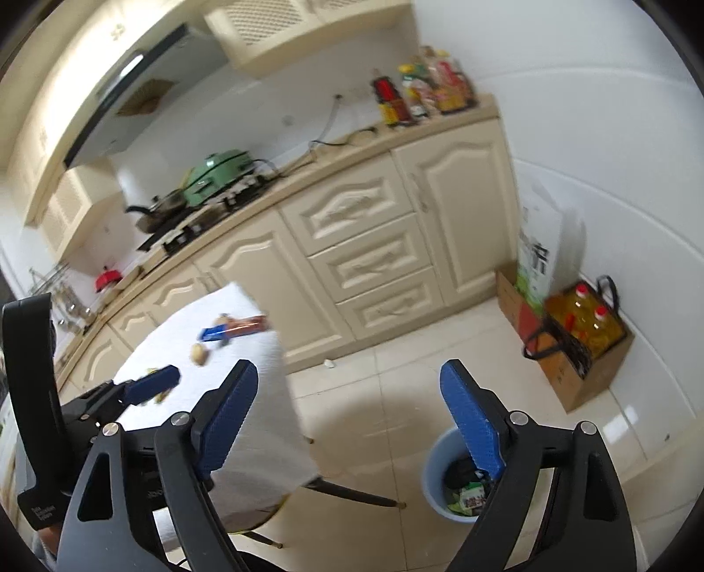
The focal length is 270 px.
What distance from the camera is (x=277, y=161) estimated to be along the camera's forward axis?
3.978 ft

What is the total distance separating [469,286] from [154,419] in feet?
3.522

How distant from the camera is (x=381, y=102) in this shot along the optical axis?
92.5cm

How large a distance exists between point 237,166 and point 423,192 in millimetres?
672

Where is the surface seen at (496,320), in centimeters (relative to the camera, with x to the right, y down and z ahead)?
(61.8, 12.8, 98.3)

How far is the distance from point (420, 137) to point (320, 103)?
2.186 feet

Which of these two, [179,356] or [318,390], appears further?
[318,390]

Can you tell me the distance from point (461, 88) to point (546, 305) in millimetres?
729

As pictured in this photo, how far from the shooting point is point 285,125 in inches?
44.09

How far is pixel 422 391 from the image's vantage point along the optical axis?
90.1cm

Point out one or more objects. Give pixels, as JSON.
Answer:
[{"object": "bin", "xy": [434, 484]}]

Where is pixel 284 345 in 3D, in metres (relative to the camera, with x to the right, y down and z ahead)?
(-0.264, 0.239, 1.136)

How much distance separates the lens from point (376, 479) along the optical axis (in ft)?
2.296

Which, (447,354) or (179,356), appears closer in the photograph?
(179,356)

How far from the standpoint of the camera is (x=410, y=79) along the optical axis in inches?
28.52

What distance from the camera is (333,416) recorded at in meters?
0.972

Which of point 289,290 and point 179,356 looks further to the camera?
point 289,290

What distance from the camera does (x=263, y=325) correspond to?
33.0 centimetres
